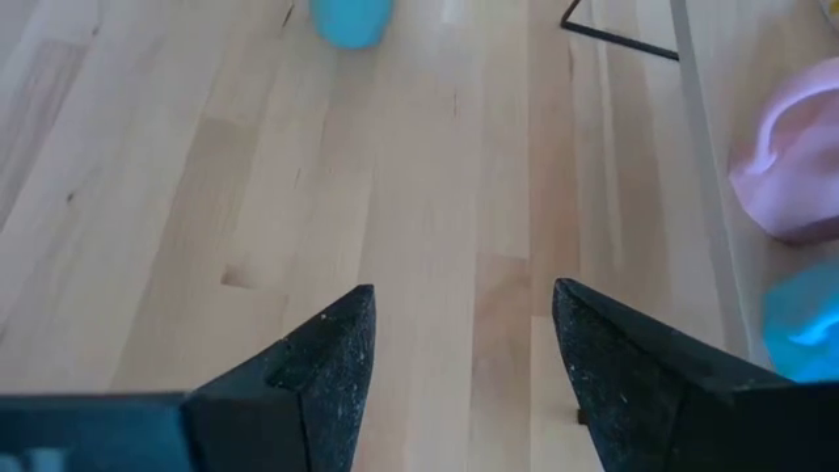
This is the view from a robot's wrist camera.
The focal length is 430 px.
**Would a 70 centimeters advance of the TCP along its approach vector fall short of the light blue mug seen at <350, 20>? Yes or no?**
no

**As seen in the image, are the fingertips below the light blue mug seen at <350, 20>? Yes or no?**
yes

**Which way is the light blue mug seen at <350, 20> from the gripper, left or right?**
left

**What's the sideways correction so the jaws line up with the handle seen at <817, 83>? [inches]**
right: 5.7 inches

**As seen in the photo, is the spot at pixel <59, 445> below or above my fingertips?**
below

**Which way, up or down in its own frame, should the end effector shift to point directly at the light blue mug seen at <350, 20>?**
up

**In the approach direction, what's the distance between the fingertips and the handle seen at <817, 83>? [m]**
around 0.080 meters

